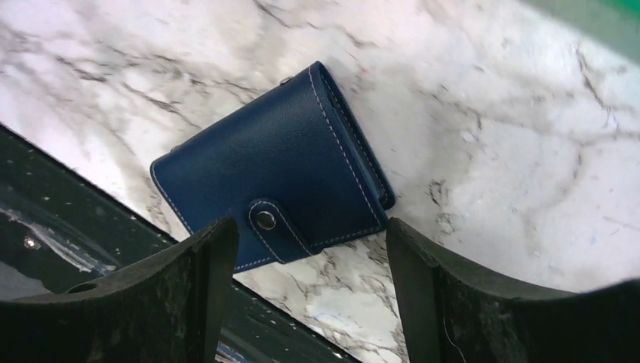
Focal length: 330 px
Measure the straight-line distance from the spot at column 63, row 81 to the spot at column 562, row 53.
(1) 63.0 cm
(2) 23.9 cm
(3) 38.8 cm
2

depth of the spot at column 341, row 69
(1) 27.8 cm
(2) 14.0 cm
2

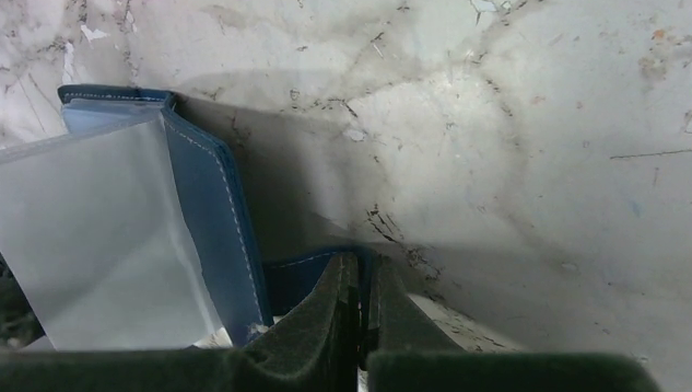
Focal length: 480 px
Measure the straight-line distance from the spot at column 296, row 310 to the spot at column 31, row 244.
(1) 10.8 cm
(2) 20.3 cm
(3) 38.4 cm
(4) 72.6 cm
1

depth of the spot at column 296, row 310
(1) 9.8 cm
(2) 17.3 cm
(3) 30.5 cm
1

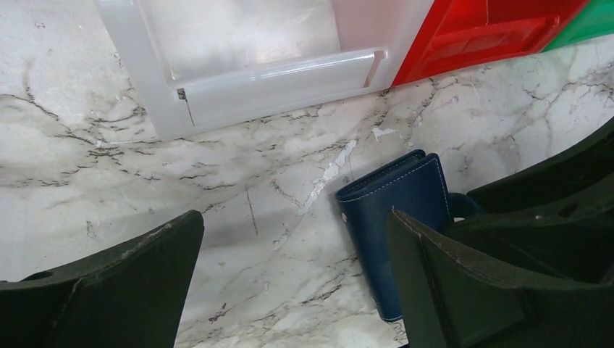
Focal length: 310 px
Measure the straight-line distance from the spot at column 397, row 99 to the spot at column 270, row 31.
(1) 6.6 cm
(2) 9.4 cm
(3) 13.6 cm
2

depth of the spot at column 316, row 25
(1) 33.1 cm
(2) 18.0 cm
2

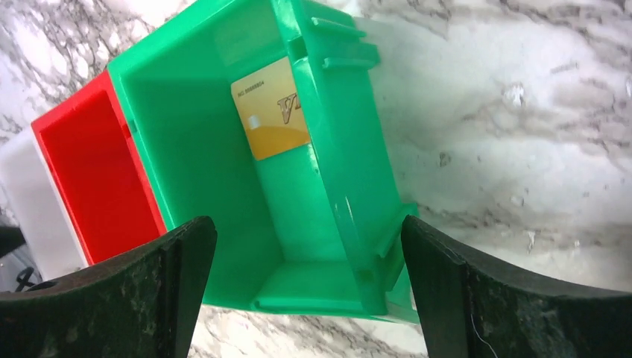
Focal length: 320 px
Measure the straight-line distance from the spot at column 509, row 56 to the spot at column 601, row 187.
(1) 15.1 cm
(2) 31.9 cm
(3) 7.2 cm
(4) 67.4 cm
3

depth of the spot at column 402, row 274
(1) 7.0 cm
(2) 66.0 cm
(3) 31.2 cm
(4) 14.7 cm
4

